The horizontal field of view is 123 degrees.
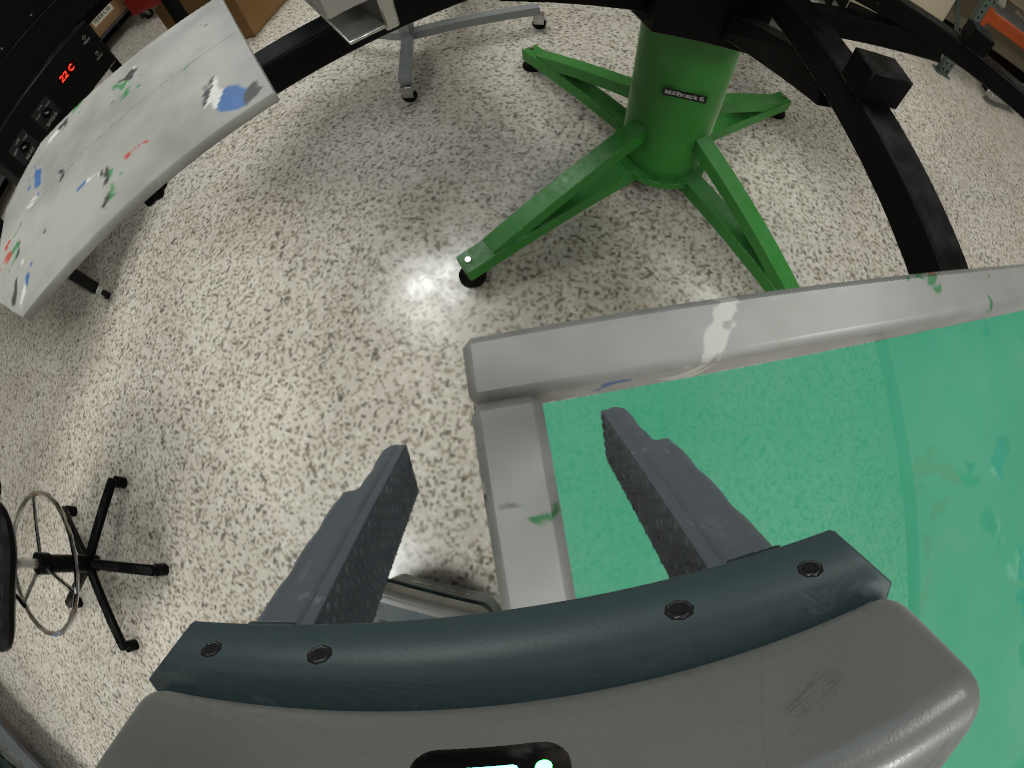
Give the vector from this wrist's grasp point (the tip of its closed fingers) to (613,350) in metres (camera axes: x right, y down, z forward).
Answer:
(0.053, -0.047, 0.031)

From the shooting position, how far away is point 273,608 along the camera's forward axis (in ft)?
0.31

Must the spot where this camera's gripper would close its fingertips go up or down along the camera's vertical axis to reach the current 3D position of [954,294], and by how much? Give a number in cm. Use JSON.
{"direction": "up", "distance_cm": 9.4}

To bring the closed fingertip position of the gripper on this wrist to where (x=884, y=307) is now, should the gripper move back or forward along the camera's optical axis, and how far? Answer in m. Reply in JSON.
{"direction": "forward", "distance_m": 0.025}

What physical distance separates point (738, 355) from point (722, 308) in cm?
2.7

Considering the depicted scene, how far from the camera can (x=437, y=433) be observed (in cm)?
122.1

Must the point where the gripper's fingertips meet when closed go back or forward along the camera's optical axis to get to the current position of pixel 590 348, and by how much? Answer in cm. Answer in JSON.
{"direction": "forward", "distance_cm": 3.2}

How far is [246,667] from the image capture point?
0.06 meters

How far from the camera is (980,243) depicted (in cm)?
127.0

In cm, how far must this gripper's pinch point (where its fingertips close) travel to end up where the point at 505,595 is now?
7.1

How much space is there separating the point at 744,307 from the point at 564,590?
0.576 feet

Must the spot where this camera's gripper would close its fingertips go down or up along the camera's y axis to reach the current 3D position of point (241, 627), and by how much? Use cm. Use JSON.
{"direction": "down", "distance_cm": 1.7}

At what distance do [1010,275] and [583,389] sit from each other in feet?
1.27

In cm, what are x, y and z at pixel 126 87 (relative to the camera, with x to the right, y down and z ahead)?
(-53.6, -41.3, 41.4)

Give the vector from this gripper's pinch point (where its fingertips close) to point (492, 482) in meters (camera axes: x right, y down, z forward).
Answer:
(-0.007, 0.017, 0.018)

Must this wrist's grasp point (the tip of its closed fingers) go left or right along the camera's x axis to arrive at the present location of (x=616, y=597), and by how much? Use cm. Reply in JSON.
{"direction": "right", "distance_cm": 1.9}

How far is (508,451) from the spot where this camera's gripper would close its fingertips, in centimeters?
2.1

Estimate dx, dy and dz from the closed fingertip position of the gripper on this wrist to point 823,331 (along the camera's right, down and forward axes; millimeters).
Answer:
(180, -60, 25)

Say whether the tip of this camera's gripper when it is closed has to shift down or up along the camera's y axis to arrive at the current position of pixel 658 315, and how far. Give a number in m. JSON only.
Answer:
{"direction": "up", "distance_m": 0.066}

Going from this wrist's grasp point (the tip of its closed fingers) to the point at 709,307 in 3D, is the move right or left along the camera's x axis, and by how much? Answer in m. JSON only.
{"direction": "right", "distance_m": 0.108}
